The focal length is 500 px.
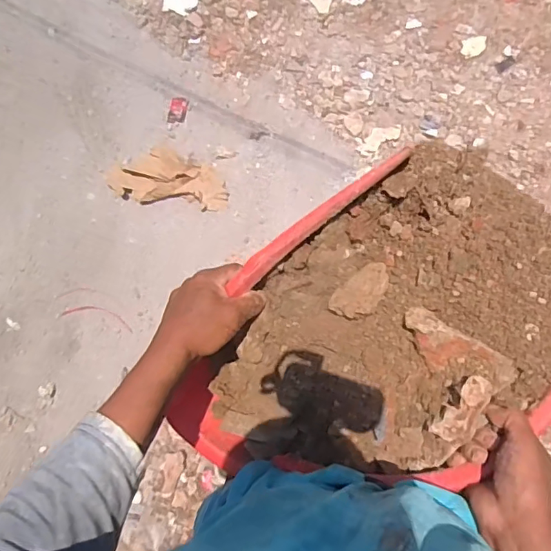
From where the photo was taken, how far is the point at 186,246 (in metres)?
1.582

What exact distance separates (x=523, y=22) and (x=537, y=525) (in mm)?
1674

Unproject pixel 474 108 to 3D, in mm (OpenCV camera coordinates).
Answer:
(623, -522, 1531)

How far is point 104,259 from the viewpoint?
158.0 centimetres

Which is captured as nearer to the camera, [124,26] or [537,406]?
[537,406]

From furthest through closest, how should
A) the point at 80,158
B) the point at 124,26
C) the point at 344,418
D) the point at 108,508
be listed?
the point at 124,26, the point at 80,158, the point at 344,418, the point at 108,508

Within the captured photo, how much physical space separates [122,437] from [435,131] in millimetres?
1413

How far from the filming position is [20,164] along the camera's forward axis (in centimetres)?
169.7

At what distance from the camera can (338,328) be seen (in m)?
0.489

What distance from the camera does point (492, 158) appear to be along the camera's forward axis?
4.833 ft

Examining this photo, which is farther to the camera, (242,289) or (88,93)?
(88,93)

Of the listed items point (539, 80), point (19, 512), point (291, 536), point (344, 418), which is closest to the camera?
point (291, 536)

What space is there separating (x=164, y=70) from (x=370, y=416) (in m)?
1.625

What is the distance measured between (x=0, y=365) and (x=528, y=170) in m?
1.643

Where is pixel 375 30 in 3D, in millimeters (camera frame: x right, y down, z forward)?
(348, -844, 1693)

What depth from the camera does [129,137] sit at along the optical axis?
1704mm

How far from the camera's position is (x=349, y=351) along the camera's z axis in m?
0.499

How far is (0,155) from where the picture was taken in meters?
1.706

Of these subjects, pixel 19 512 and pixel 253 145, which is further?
pixel 253 145

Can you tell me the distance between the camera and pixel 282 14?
1780 millimetres

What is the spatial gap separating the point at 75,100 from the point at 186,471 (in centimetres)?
133.0

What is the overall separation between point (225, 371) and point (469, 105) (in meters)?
1.315

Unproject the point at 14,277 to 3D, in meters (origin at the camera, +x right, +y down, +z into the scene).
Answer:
(-0.806, 0.007, 1.557)
